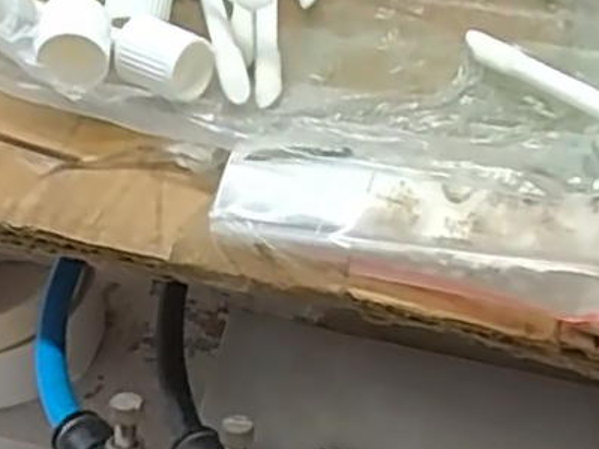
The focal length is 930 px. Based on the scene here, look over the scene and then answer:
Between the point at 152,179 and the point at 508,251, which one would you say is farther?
the point at 152,179

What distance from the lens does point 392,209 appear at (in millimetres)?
212

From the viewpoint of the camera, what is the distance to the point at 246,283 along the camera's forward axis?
0.220m

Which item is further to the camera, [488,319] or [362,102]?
[362,102]

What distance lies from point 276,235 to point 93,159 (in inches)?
2.43

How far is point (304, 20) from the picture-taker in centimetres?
28.2

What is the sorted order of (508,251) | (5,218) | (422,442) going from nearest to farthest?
(508,251) < (5,218) < (422,442)

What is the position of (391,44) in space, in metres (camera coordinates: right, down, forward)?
(0.027, -0.052, 0.270)

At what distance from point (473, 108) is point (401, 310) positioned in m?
0.066

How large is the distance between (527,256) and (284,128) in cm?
7.2

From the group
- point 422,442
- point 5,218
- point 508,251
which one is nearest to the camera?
point 508,251

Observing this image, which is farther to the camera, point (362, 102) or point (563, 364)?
point (362, 102)

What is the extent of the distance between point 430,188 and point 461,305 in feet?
0.092

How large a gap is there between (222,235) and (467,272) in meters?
0.058

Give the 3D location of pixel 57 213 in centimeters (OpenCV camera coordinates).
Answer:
(-6.0, -0.2, 23.6)

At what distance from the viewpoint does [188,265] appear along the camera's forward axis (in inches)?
8.79

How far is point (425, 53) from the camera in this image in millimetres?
265

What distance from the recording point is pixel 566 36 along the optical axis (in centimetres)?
26.8

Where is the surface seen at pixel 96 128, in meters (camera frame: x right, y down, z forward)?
(-0.055, -0.026, 0.260)

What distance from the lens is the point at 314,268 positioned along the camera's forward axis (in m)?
0.212

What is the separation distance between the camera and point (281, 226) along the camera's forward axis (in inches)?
8.47

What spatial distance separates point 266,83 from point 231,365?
0.303 feet

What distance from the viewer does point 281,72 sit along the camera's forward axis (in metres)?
0.260
